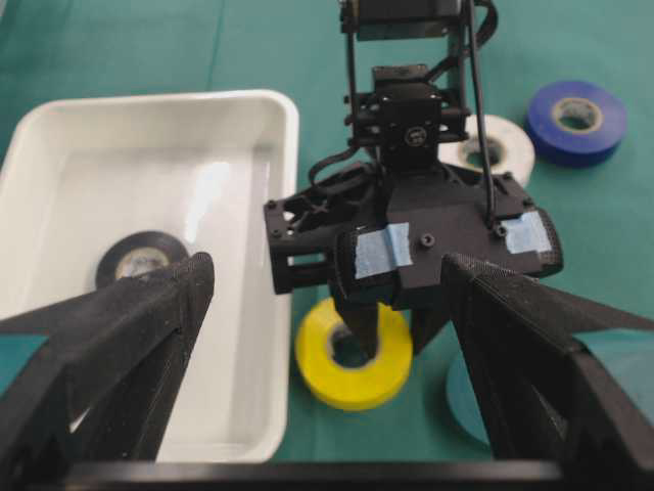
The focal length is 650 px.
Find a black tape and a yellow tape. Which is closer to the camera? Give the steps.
Black tape: pixel (141, 253), depth ≈ 46.2 cm
Yellow tape: pixel (351, 389), depth ≈ 39.8 cm
Depths: 39.8 < 46.2
Closer: yellow tape
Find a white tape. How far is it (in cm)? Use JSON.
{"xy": [509, 143], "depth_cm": 48.8}
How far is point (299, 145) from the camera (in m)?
0.53
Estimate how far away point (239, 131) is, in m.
0.53
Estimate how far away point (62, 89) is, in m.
0.59
